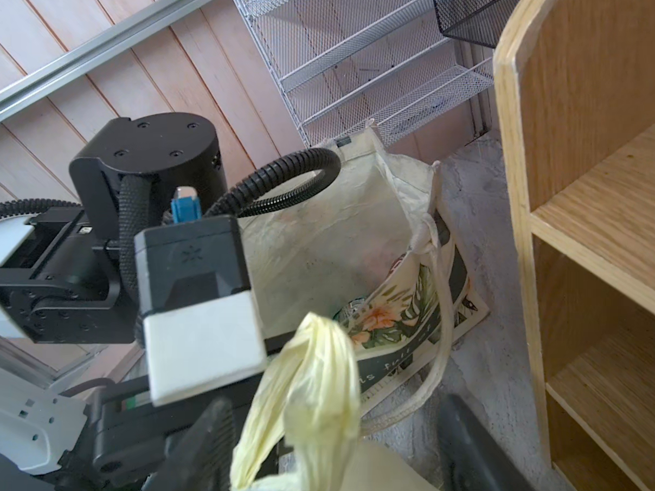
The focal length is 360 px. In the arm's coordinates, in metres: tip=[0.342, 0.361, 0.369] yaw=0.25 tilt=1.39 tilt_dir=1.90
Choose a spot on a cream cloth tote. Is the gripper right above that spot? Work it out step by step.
Cream cloth tote: at (345, 227)
Spot straight below the gripper: (371, 466)
Gap right in the image ≈ -0.066 m
Gap up in the image ≈ 0.334 m
Image right, in the arm's axes = (cos(yaw), sin(yaw)) = (cos(0.25), sin(0.25)) = (0.969, 0.247)
Image up, in the arm's axes = (-sin(yaw), cos(yaw)) = (-0.247, 0.969)
Move = gap right × image right + gap up × image up = -0.066 × (0.969, 0.247) + 0.334 × (-0.247, 0.969) = (-0.146, 0.307) m
New position = tip + move = (0.342, 0.361) + (-0.146, 0.307) = (0.196, 0.668) m
Distance to move = √((-0.146)² + 0.307²) = 0.340 m
Lined up (within 0.02 m)? 0.340 ≥ 0.02, so no
